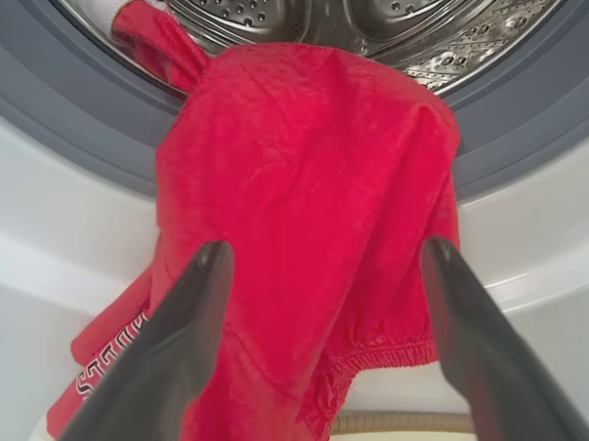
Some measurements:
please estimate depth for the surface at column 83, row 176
Approximately 9.4 inches.

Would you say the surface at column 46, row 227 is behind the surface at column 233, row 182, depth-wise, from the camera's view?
Yes

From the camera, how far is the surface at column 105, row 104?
9.4 inches, roughly.

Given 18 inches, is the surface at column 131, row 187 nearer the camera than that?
Yes

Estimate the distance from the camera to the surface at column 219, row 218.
Looks like 7.8 inches.

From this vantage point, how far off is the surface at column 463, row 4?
The surface at column 463, row 4 sits about 19.1 inches away.

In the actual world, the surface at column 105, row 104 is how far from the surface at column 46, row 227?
My estimate is 3.1 inches.

